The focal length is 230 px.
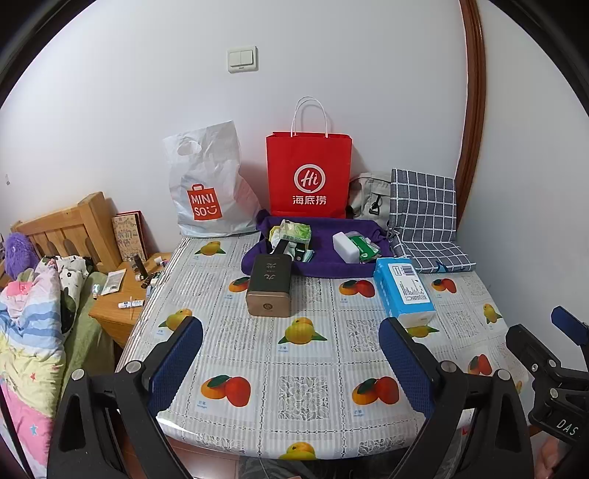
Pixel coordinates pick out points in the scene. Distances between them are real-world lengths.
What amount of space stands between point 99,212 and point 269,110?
2.538ft

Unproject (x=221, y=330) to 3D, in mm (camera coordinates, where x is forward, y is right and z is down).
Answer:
(406, -134, 143)

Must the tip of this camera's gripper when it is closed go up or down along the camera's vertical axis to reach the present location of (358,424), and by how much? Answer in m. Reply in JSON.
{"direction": "down", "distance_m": 0.222}

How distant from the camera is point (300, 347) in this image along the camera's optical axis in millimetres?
381

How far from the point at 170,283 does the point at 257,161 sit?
1.500ft

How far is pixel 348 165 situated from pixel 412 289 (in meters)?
0.366

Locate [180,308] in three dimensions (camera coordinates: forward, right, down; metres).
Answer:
(0.441, -0.238, 0.114)

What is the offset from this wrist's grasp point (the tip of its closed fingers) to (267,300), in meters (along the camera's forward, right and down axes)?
(0.275, -0.041, 0.046)

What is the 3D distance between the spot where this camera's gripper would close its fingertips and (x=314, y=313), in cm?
32.6

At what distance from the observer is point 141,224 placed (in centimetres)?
80.7

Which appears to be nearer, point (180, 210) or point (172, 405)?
point (172, 405)

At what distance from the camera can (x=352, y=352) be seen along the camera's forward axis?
368 millimetres

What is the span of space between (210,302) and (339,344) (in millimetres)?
280

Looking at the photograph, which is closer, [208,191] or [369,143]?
[208,191]

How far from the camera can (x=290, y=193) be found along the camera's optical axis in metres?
0.628

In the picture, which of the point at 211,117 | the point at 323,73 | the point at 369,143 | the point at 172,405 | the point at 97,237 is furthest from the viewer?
the point at 97,237

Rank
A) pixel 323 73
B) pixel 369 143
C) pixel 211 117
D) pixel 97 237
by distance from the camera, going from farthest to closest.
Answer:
pixel 97 237 > pixel 369 143 > pixel 211 117 > pixel 323 73

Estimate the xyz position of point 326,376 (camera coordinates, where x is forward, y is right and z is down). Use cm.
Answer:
(33.7, 5.9, 20.0)

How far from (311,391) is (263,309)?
17.8 centimetres

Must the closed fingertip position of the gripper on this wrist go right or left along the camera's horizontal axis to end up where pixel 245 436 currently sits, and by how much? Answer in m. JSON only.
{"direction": "left", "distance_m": 0.066}

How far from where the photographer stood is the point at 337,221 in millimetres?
660

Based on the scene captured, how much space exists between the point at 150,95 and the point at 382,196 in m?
0.836

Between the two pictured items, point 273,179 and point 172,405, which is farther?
point 273,179

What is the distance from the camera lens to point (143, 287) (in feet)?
2.319

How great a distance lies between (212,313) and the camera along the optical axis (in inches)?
17.20

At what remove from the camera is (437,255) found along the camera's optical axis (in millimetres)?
553

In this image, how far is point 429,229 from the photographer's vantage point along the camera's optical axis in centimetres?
60.6
